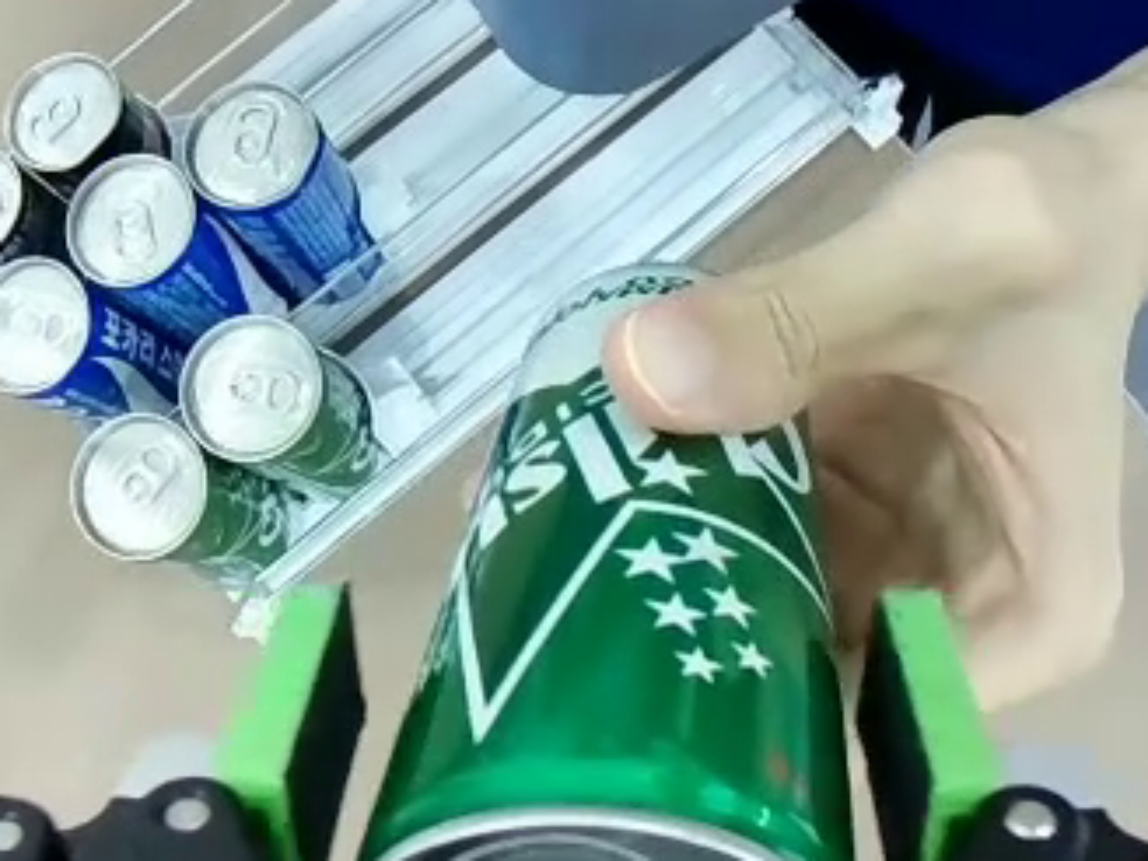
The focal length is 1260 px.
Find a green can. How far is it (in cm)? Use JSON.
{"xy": [152, 498], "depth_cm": 41.7}
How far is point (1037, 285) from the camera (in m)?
0.208
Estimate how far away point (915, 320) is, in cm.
20.1
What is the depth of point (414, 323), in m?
0.569
